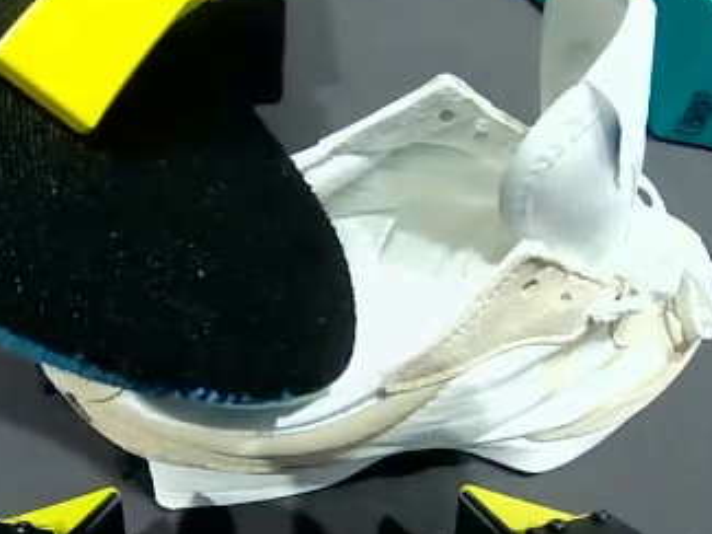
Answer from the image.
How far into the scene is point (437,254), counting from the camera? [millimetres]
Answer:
The camera is 167 millimetres from point (437,254).
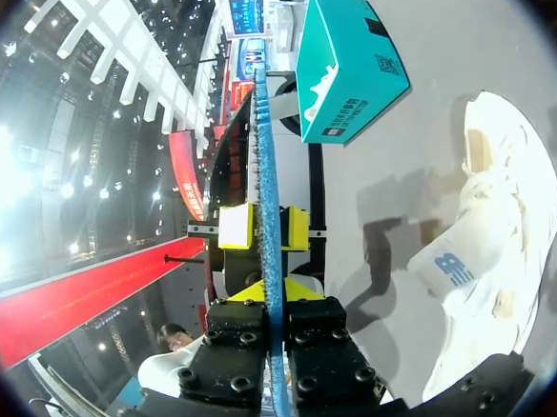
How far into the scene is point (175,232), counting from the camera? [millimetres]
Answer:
The camera is 5978 millimetres from point (175,232).
